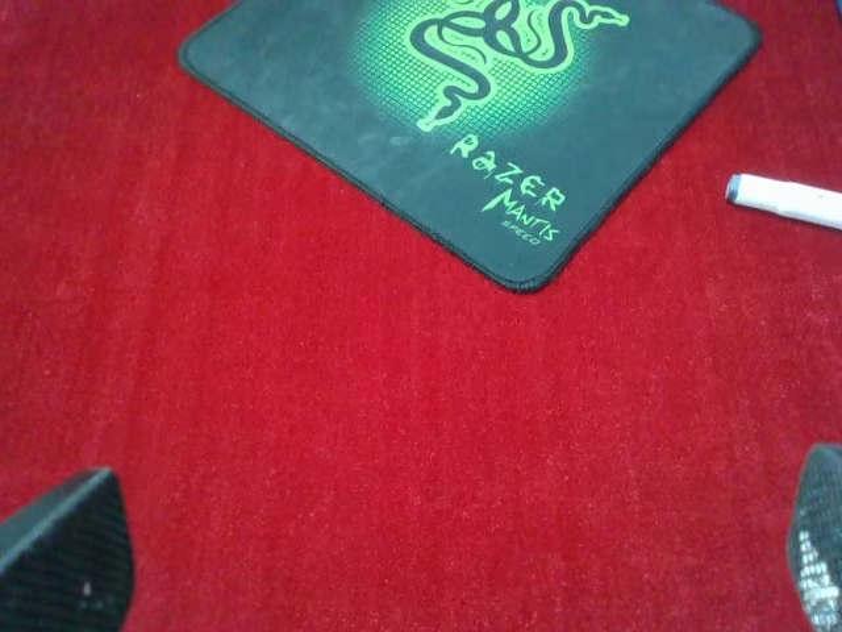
In the gripper's forward direction, the gap from the tips to the white pen located at (793, 200) measures 12.3 inches.
Along the gripper's pointing direction, the green snake logo located at (461, 42) lies ahead of the fingertips by 16.4 inches.
The lateral offset of the white pen located at (793, 200) from the gripper fingertips is 7.5 inches right.
To center on the green snake logo located at (461, 42), the arm must translate right.
